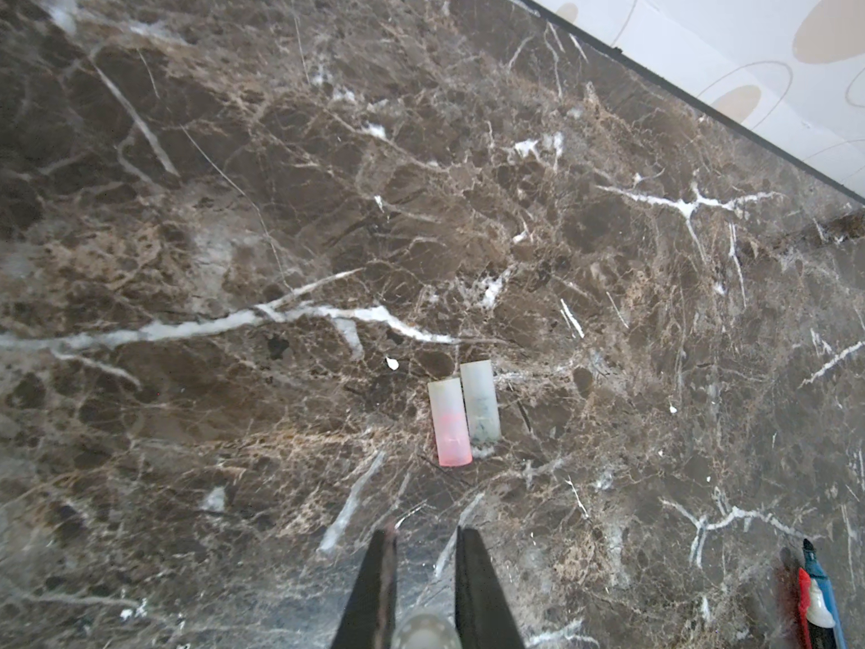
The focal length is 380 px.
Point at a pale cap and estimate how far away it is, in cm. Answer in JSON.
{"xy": [425, 643], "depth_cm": 6.3}
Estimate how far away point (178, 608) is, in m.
0.13
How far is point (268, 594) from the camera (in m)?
0.14
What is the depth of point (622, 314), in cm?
24.8
